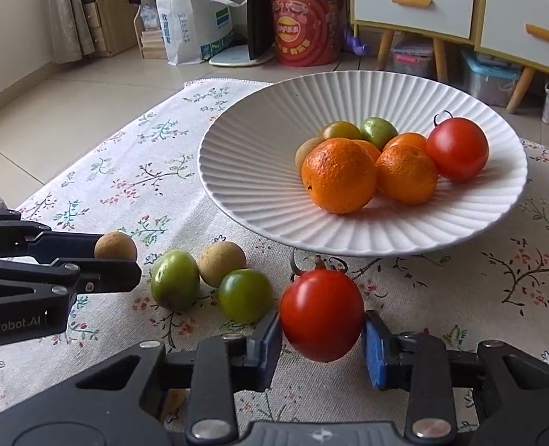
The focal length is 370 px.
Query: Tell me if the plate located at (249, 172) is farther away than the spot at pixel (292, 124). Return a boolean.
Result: false
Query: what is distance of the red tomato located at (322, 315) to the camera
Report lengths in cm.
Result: Estimated at 11.7 centimeters.
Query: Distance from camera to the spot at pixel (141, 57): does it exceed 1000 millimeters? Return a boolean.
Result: true
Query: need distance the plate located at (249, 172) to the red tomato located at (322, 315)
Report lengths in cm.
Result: Somewhere around 12.8 centimeters.
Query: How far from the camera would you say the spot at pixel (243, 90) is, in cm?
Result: The depth is 38.6 centimeters.
